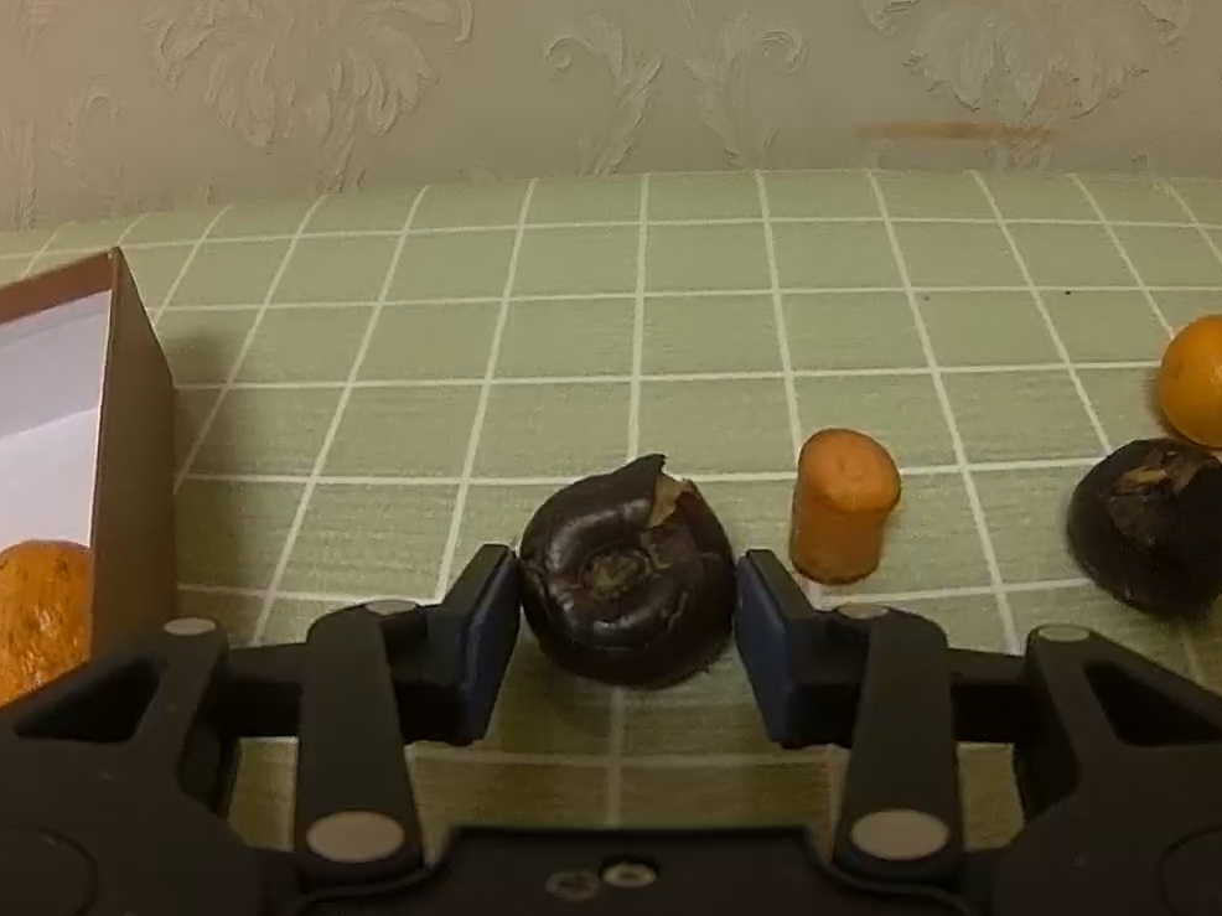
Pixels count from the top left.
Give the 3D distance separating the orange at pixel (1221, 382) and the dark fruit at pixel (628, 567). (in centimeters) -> 14.0 cm
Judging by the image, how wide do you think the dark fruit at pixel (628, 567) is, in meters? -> I'd estimate 0.035 m.
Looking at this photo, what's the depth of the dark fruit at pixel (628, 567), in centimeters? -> Approximately 14.2 cm.
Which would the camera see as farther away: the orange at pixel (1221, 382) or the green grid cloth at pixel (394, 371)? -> I'd go with the green grid cloth.
